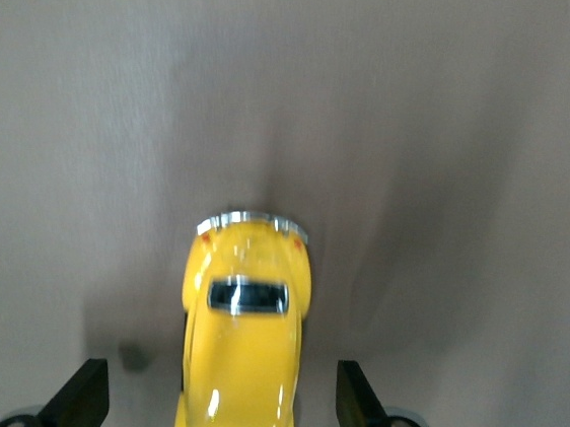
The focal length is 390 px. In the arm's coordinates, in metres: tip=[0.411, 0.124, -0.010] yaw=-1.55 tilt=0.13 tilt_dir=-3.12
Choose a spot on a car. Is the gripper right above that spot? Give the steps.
Car: pixel (241, 348)
Spot straight below the gripper: (223, 369)
Error right in the picture ~ 0.009 m
Error up in the picture ~ 0.028 m
Picture right, in the arm's axes = (cos(yaw), sin(yaw)) = (cos(-1.55), sin(-1.55)) = (0.021, -1.000)
Picture up, in the arm's axes = (-sin(yaw), cos(yaw)) = (1.000, 0.021)
Move = error right * picture right + error up * picture up = 0.009 * (0.021, -1.000) + 0.028 * (1.000, 0.021) = (0.028, -0.008) m
New position = tip + move = (0.411, 0.124) + (0.028, -0.008) = (0.439, 0.116) m
Length of the move = sqrt(0.028**2 + (-0.008)**2) = 0.029 m
Lined up (within 0.02 m)? 0.029 >= 0.02, so no
